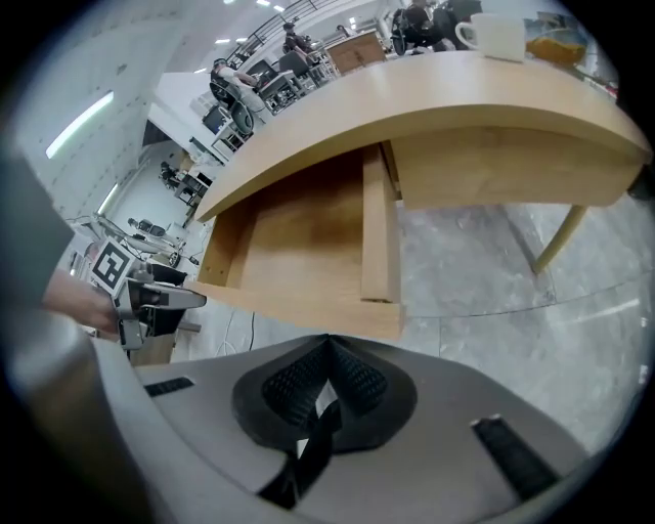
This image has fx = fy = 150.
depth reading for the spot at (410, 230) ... 54.3 cm
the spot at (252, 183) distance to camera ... 15.5 cm
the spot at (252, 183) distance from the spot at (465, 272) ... 58.9 cm
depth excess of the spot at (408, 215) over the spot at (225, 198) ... 39.3 cm
